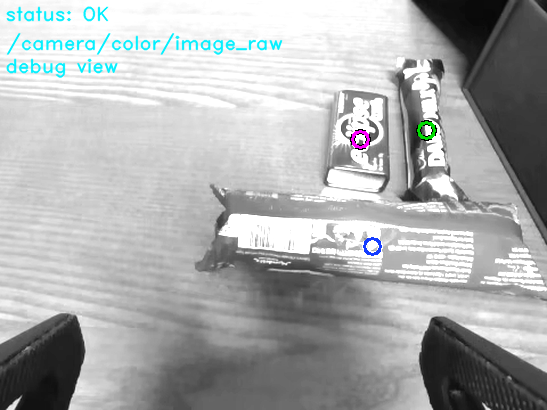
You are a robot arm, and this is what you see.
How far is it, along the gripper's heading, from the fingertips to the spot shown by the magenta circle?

Approx. 0.169 m.

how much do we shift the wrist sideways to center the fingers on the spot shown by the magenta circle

Right: 0.075 m.

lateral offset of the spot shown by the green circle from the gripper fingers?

Right: 0.116 m.

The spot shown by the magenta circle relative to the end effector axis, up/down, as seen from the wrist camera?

Up: 0.003 m.

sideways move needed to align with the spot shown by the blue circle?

Right: 0.062 m.

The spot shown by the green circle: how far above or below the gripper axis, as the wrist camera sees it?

Up: 0.010 m.

